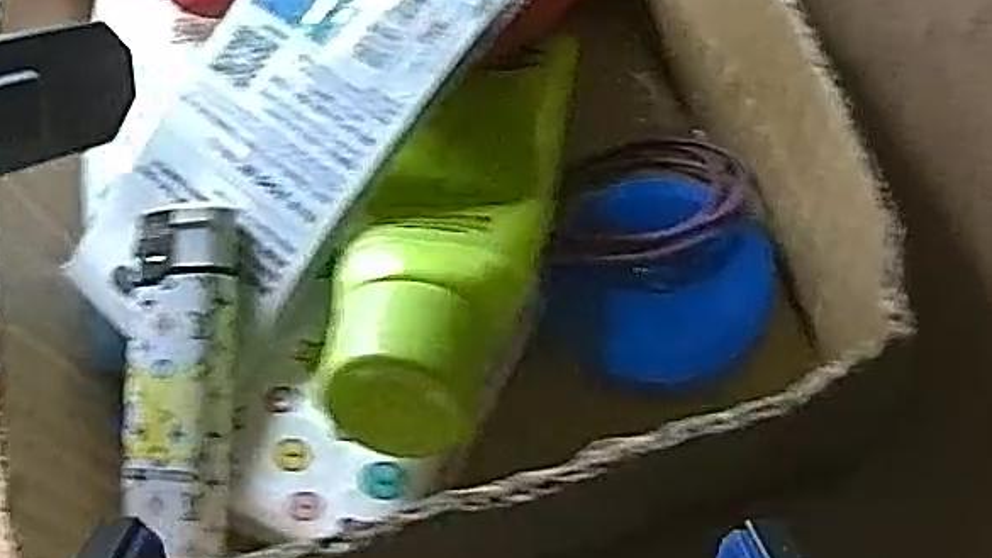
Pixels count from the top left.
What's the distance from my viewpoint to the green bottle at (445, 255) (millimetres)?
roughly 194 millimetres
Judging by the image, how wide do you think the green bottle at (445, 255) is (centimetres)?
roughly 3.7 centimetres
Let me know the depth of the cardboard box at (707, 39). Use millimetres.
roughly 240 millimetres
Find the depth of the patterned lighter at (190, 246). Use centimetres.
roughly 20.7 centimetres
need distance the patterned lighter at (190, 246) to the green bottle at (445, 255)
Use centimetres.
roughly 5.3 centimetres
